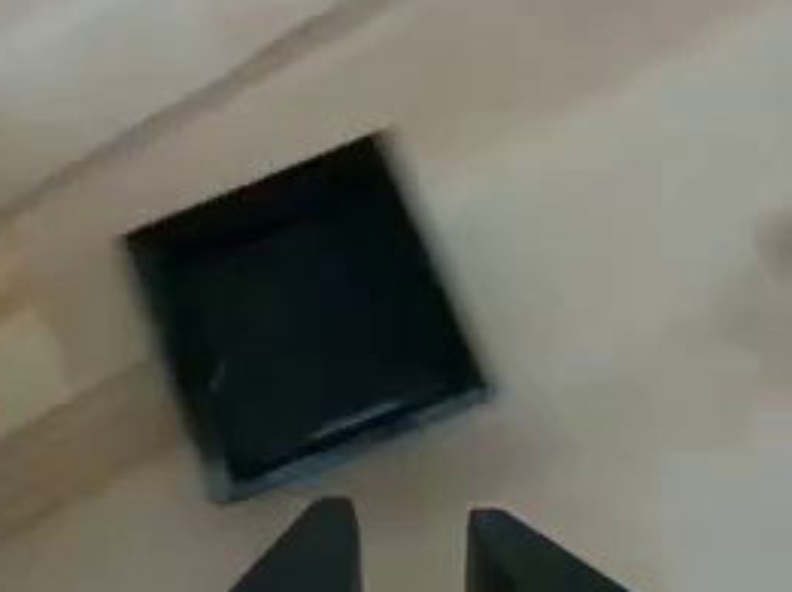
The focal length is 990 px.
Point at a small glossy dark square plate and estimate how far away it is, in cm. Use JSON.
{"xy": [308, 317], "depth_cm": 20.9}
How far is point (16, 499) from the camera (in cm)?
22.5
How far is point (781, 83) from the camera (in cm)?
22.2
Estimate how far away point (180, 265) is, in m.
0.211
